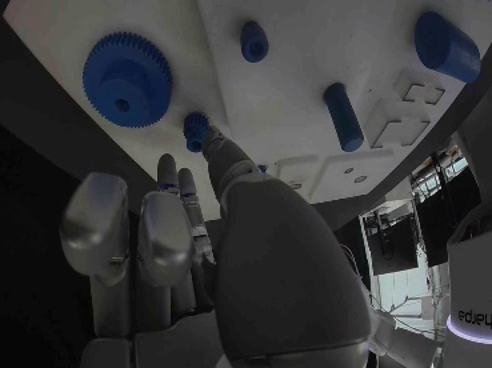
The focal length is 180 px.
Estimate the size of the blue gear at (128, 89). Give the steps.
Real span ≈ 5.2 cm
Edge pixels: (128, 32), (128, 127)
Apparent span = 127 - 32 = 95 px
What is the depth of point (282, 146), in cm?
18.4
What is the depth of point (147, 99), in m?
0.099
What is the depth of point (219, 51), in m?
0.084
